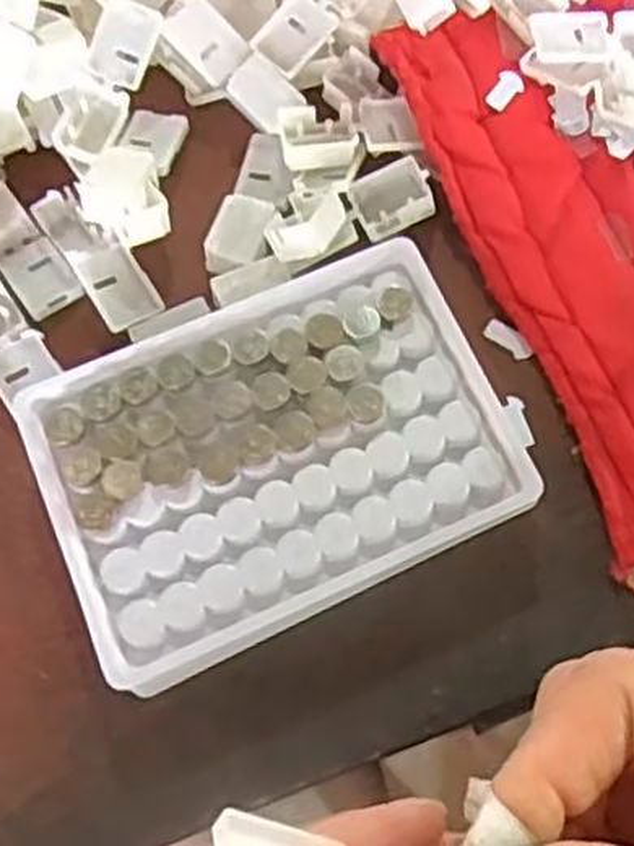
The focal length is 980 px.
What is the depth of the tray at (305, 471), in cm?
29.1
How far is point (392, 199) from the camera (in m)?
0.325
